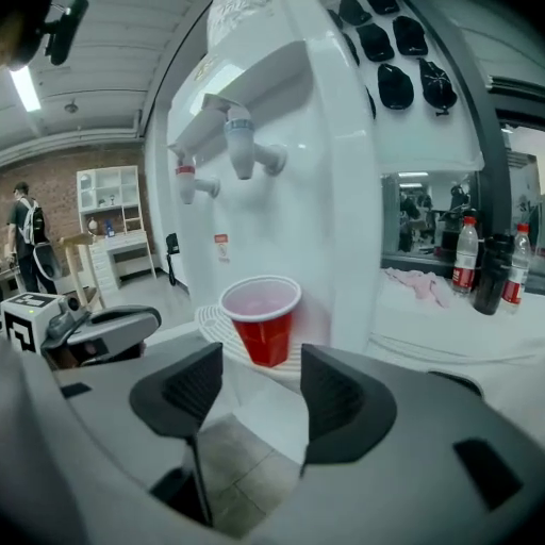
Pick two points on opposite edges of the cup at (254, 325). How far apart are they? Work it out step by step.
True span ≈ 8.2 cm
Endpoints: (248, 355), (266, 276)
Apparent span = √((266 - 248)² + (355 - 276)²) = 81 px
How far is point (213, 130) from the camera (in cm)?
17.2
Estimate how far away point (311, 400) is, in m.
0.078
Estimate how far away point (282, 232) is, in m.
0.159
